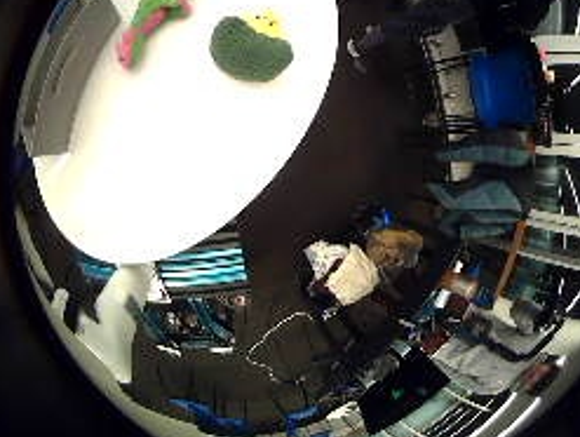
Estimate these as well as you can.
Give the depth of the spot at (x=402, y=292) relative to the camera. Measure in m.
1.242 m

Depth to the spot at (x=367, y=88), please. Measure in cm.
102.0 cm

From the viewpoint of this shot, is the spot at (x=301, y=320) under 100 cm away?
No

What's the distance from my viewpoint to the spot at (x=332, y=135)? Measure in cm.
107.7 cm

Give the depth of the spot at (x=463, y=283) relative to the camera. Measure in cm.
50.3 cm

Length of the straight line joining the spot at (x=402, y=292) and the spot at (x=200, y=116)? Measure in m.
1.641 m

